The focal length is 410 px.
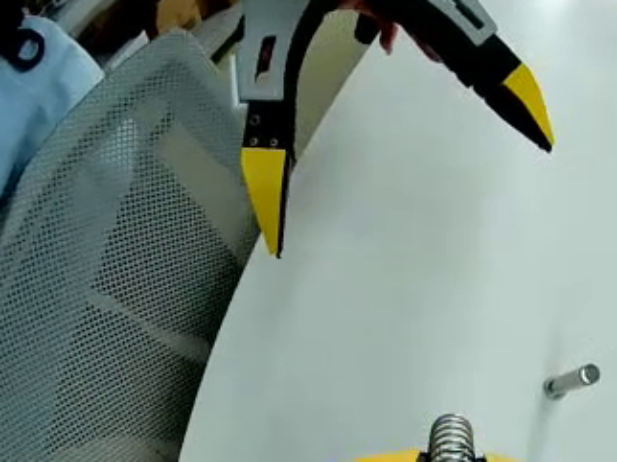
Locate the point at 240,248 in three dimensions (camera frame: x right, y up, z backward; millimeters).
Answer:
(-56, -13, -331)

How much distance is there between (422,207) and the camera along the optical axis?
29.2 cm

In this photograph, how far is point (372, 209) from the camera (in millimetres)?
299

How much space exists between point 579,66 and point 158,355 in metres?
0.48

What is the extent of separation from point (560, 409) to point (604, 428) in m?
0.04

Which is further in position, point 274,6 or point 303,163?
point 303,163

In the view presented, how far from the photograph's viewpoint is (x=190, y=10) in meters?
1.50

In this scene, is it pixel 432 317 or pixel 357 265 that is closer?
pixel 432 317

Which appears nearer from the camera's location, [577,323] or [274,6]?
[274,6]

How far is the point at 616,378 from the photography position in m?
0.20

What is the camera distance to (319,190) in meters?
0.32

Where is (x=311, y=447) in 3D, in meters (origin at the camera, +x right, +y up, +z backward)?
(-0.006, -0.132, -0.229)

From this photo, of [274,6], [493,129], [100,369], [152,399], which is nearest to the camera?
[274,6]

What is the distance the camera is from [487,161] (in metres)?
0.30

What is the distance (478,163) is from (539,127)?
122 mm

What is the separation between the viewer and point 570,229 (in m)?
0.26

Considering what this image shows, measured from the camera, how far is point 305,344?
0.26 m

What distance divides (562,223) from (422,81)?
0.19m

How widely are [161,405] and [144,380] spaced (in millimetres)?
25

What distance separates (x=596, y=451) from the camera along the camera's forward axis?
0.18 meters

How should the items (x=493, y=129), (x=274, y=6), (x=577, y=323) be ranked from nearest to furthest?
(x=274, y=6) < (x=577, y=323) < (x=493, y=129)

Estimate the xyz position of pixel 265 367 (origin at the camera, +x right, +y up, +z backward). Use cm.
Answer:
(-3.2, -8.8, -26.1)

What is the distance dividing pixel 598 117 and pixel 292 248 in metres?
0.30
